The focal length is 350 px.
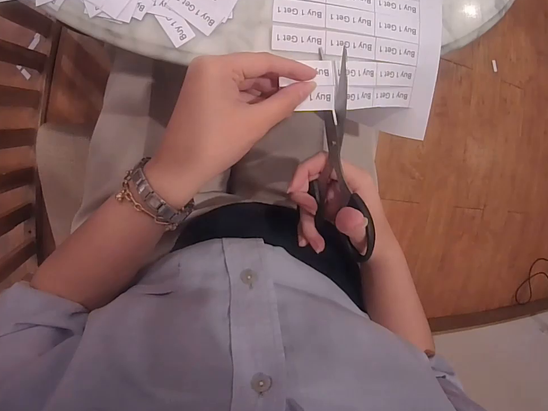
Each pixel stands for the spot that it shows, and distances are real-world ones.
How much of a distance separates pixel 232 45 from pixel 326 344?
21.4cm

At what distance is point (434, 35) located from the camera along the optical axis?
23.5 centimetres

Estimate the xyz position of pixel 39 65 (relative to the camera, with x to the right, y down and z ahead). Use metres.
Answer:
(-0.653, -0.374, 0.750)

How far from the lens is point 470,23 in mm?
244

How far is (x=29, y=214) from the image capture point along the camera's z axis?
83.2cm

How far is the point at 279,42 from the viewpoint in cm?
22.5

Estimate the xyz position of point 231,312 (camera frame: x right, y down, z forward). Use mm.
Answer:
(-27, 72, 222)

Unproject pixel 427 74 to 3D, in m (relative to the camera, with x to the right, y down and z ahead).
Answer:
(0.129, -0.102, 0.251)

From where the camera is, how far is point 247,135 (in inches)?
7.82

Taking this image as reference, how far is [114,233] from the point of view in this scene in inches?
8.41

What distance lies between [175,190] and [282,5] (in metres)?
0.15

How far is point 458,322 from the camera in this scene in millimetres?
1277

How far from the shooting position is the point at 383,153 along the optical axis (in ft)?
3.23

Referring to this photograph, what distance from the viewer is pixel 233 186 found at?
0.41 meters
